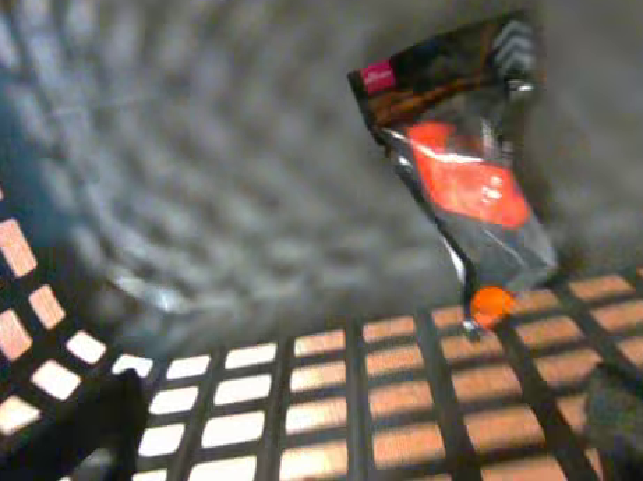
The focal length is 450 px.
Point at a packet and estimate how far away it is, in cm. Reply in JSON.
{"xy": [438, 92], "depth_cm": 19.8}
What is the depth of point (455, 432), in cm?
16.2
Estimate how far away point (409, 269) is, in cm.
23.7
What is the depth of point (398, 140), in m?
0.19
